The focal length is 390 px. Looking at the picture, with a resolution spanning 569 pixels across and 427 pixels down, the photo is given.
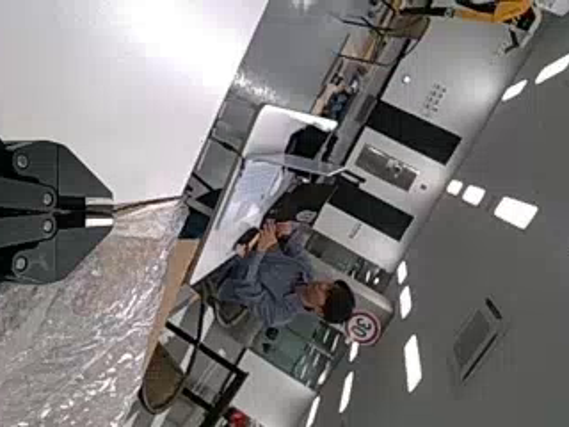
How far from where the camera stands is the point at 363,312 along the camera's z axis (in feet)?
16.110

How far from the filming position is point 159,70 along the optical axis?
0.371 m

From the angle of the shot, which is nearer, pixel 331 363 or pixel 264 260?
pixel 264 260

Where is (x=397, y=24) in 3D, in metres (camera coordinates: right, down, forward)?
(1.170, -1.973, 4.028)

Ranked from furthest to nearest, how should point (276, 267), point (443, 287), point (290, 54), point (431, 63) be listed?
point (431, 63)
point (443, 287)
point (290, 54)
point (276, 267)

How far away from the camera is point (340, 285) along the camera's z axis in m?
1.963

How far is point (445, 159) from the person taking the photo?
10.033m

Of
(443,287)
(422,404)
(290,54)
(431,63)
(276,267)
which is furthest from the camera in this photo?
(431,63)

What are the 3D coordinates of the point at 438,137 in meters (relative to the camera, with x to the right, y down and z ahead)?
(3.931, -1.942, 10.018)

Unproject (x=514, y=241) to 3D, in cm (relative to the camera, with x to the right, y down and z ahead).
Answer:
(262.4, 31.5, 449.1)

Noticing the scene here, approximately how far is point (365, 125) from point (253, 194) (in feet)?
32.108

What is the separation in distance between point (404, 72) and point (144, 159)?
10772mm

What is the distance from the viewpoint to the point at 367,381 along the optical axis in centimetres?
717.6

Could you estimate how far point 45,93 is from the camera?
0.873 ft

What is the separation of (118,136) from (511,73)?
11007 mm

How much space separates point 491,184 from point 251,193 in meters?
6.396

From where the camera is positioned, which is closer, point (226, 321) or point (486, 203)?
point (226, 321)

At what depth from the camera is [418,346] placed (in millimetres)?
5600

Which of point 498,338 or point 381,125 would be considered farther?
point 381,125

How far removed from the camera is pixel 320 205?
166.8 centimetres

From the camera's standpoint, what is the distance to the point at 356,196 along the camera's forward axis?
10.877 metres

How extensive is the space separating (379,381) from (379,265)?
4.732 m

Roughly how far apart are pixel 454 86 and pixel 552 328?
8.146 metres
